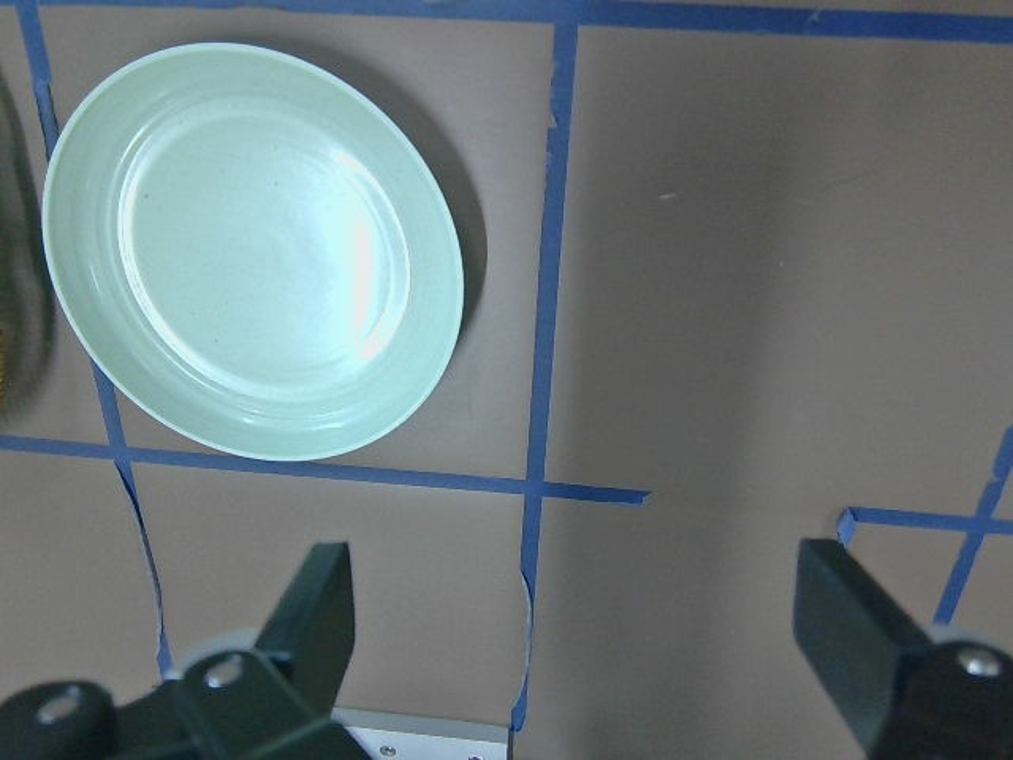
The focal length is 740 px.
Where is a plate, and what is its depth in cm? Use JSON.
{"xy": [255, 252], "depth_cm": 35.8}
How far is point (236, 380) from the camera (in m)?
0.387
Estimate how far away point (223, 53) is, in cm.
30.4
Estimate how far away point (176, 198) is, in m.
0.349
